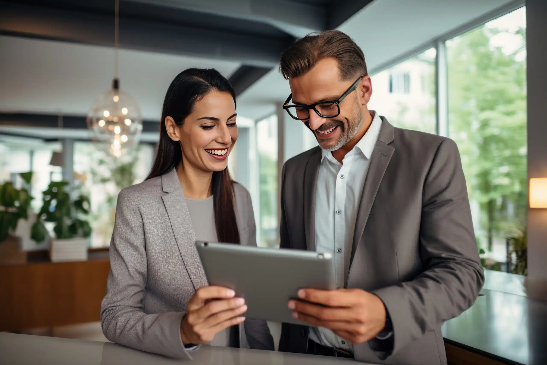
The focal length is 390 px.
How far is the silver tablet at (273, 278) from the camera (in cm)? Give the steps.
Edge pixels: (204, 271), (334, 284)
Real size ≈ 31.6 cm
Size in the image = √((334 - 204)² + (284 - 271)²) = 131 px
Distance from the camera = focal length · real size / size in the image = 390 · 31.6 / 131 = 94.1 cm
